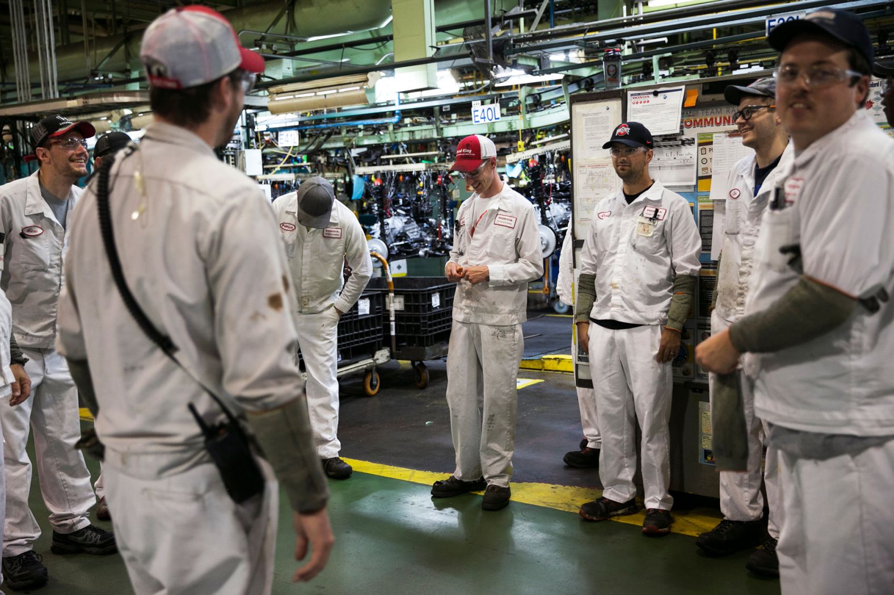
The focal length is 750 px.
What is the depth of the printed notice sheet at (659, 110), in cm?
414.8
